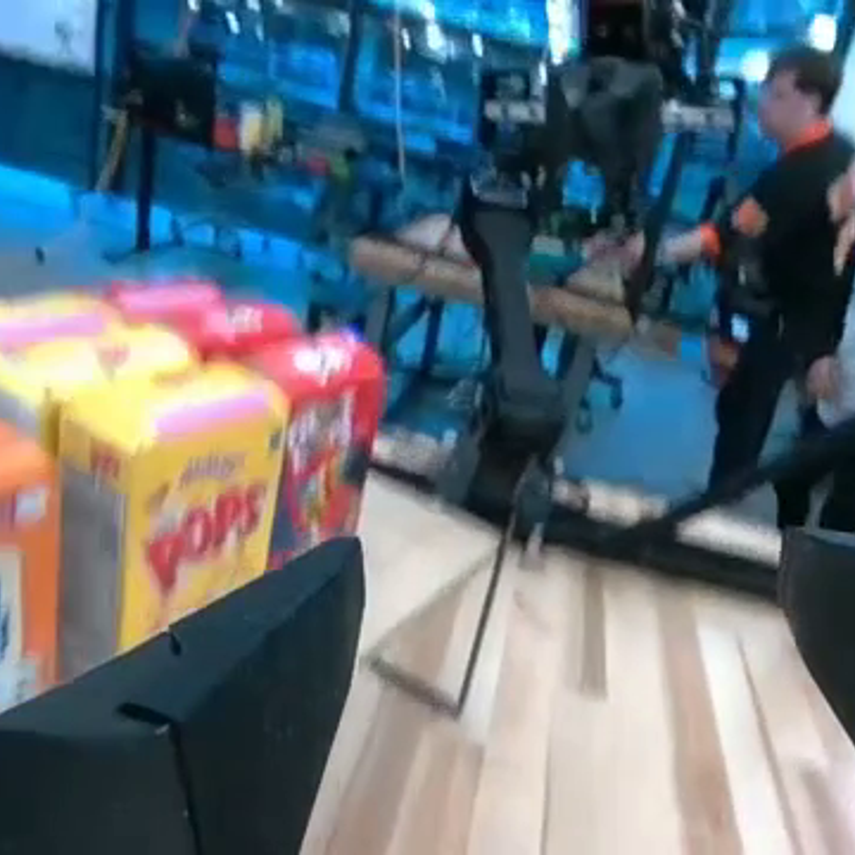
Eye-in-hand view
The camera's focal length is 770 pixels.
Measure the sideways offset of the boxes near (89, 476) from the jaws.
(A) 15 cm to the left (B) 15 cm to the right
A
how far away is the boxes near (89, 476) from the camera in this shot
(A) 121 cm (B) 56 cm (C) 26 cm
C
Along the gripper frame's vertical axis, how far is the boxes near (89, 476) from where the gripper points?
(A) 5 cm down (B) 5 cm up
A
